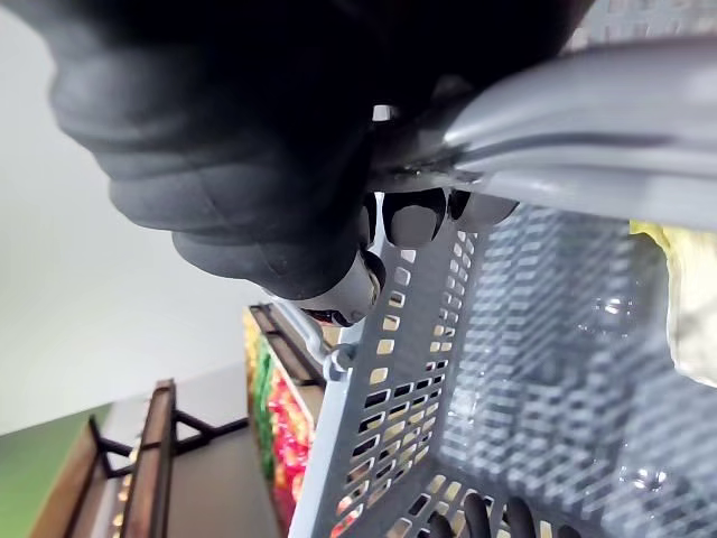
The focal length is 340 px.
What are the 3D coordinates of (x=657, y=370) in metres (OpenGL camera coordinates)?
(0.213, -0.062, -0.233)

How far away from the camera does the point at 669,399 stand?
22.7 cm

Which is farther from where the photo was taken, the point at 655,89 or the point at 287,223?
the point at 287,223

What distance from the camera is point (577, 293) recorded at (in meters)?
0.271

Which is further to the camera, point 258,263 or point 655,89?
point 258,263

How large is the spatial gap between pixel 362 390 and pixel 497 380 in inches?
6.53

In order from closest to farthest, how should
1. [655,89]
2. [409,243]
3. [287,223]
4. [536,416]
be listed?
[655,89] < [287,223] < [409,243] < [536,416]

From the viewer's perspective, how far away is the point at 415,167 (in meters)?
0.079

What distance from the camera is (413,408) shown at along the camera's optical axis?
262 millimetres

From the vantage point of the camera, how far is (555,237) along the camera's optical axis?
279 mm

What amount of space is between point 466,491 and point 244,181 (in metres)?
0.308

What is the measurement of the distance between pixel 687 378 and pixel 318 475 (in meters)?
0.246

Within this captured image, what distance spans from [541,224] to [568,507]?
22.0 centimetres

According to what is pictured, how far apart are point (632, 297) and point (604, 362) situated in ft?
0.171

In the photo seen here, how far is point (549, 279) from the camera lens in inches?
11.20

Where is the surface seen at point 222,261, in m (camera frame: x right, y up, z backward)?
(-0.030, 0.005, -0.080)

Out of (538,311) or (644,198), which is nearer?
(644,198)

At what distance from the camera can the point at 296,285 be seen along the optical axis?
0.278 feet

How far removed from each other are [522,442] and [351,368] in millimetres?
194

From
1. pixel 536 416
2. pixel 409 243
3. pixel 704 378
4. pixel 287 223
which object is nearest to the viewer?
pixel 287 223

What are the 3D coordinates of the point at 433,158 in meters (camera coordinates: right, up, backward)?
(0.018, 0.027, -0.074)

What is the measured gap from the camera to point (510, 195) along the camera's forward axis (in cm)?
7.4

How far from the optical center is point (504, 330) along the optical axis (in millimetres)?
302
